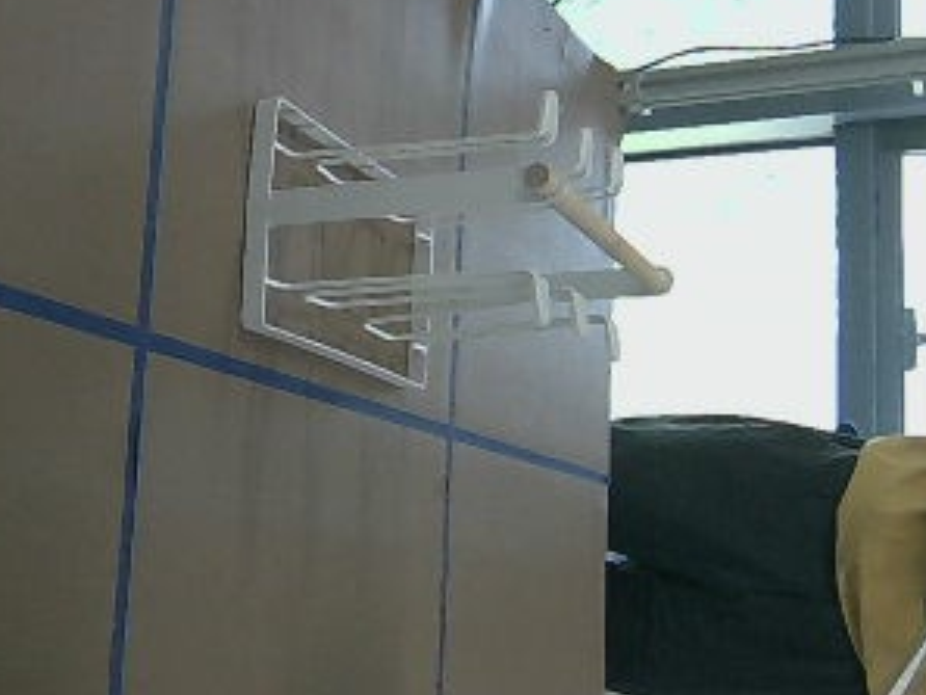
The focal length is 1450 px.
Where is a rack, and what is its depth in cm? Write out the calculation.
Position in the image: (385, 300)
Endpoints: (249, 245), (620, 236)
Apparent span = sqrt((620 - 249)^2 + (245 - 236)^2) = 371 px
Real span: about 20.5 cm
Depth = focal length * real span / apparent span = 1450 * 20.5 / 371 = 80.1 cm
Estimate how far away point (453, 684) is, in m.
1.050
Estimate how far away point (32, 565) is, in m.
0.636
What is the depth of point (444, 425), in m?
1.048
